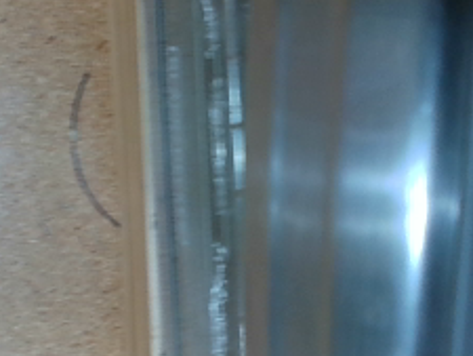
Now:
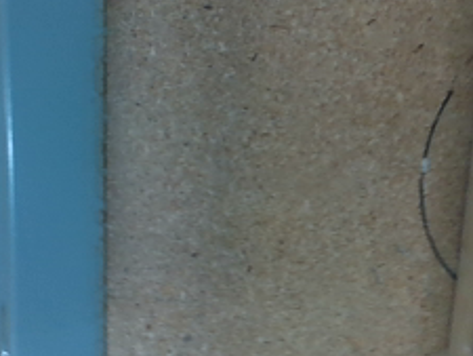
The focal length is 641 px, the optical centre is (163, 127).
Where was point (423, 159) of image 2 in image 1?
[71, 129]
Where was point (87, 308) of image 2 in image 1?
out of view
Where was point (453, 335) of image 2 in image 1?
[123, 274]
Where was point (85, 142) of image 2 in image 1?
out of view
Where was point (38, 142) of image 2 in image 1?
out of view
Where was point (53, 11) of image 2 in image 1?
out of view
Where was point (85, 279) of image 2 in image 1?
out of view
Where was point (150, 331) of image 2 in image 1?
out of view
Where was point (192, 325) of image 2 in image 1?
out of view
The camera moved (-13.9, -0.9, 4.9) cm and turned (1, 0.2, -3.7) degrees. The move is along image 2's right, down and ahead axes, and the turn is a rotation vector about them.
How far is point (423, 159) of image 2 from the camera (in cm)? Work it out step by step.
Match in image 1: (71, 129)
Lens distortion: small
Corrected for the turn = (71, 129) rotated by (-1, -0.2, 3.7) degrees = (68, 134)
Parallax in x = 68 - 423 = -355 px
Pixels from centre = 68 - 163 = -95 px
Depth = (focal length · move right - pixels from centre · move ahead) / parallax = (641 · (-13.9) - (-95) · 4.9) / (-355) = (-8909.9 - (-465.5)) / (-355) = -8444.4 / (-355) = 23.8 cm
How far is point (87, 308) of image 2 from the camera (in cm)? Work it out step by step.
Match in image 1: out of view, so can't triangulate
Depth by eye ≈ 15.4 cm
